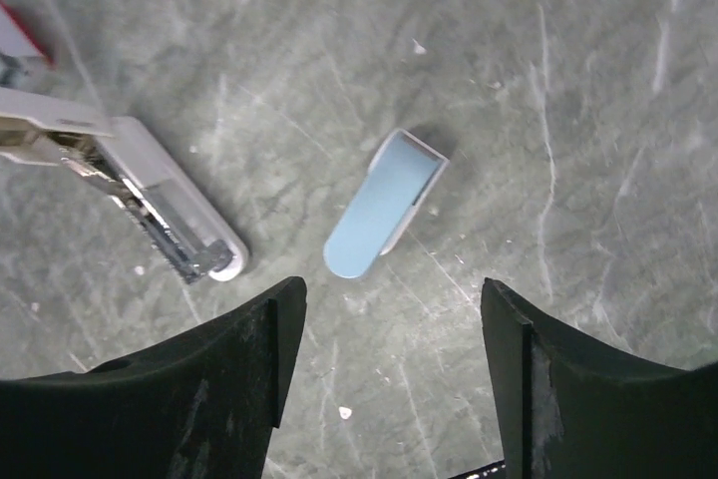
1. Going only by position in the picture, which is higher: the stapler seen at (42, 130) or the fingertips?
In the picture, the stapler seen at (42, 130) appears higher than the fingertips.
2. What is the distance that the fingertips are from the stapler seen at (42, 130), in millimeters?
About 179 millimeters straight-line.
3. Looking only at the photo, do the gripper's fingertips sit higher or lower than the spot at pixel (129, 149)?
In the photo, the gripper's fingertips appear lower than the spot at pixel (129, 149).
